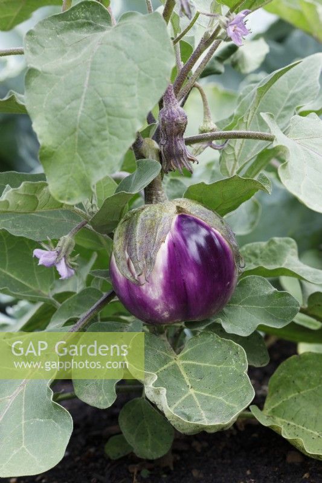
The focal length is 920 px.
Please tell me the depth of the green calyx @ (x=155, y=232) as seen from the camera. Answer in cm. 73.1 centimetres.
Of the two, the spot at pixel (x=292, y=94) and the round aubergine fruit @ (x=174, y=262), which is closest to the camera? The round aubergine fruit @ (x=174, y=262).
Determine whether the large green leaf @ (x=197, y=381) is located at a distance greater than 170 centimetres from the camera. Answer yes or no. No.
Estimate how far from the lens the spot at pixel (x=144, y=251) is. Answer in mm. 725 millimetres.
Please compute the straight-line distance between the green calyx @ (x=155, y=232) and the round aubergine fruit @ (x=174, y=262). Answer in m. 0.029 metres.
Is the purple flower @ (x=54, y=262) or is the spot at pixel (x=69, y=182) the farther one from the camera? The purple flower @ (x=54, y=262).
